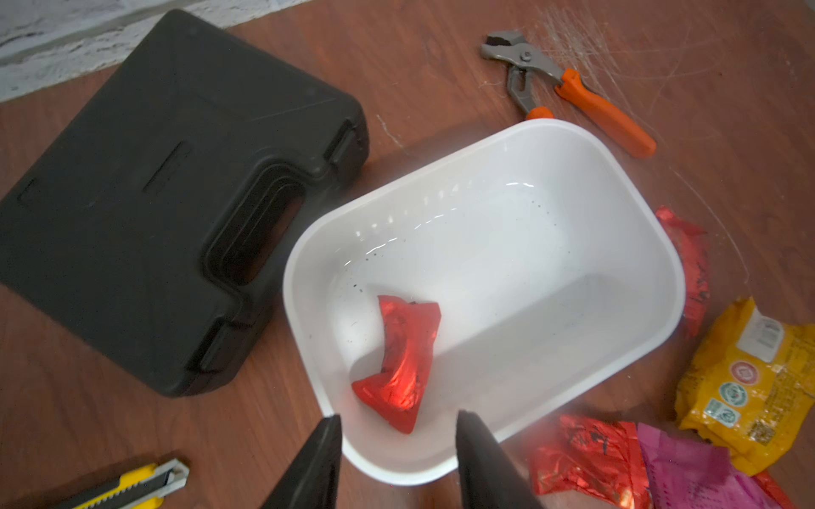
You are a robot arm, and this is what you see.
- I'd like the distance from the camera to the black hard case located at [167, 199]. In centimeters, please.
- Depth: 20.1 centimeters.
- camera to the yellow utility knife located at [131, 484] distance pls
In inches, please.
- Around 8.2 inches.
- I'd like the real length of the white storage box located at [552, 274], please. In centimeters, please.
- Looks like 25.3 centimeters.
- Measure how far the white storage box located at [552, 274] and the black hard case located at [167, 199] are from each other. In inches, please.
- 12.1 inches or so.
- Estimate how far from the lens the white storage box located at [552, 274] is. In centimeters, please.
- About 25.0 centimeters from the camera.
